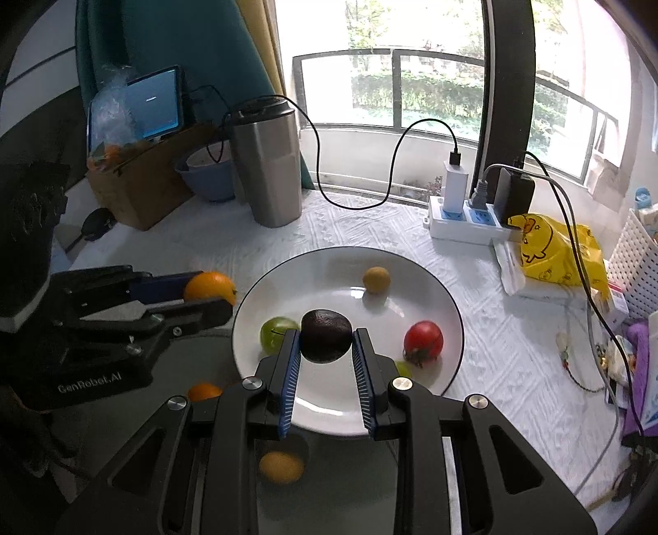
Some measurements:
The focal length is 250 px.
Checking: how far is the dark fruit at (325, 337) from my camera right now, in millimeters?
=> 113mm
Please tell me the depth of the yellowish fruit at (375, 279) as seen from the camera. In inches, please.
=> 8.8in
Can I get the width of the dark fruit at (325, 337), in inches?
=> 1.0in
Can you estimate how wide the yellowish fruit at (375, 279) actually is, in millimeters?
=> 25mm
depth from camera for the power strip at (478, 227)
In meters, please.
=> 0.267m
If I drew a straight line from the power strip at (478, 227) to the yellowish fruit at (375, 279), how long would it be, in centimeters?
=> 16.1cm
